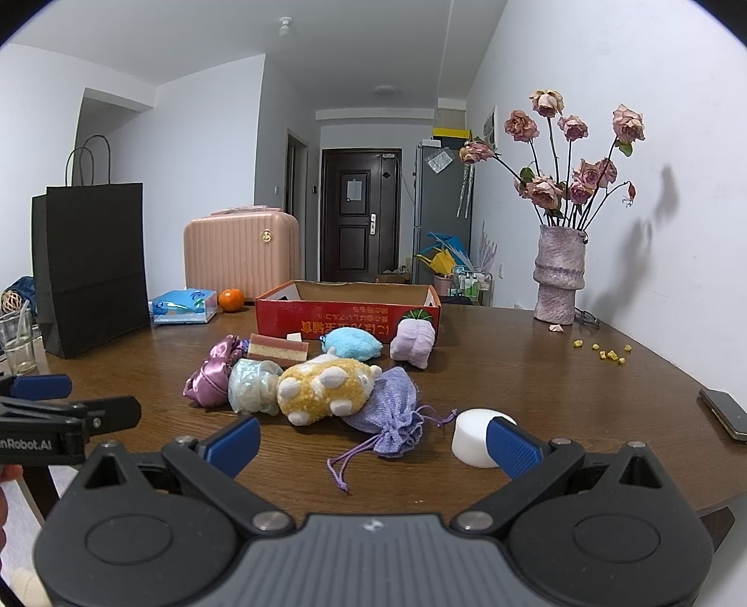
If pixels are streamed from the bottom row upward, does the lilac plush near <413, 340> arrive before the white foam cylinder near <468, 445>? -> No.
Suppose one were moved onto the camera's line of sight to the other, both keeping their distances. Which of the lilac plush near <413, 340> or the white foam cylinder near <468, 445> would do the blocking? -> The white foam cylinder.
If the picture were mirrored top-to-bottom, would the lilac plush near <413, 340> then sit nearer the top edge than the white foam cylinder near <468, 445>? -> No.
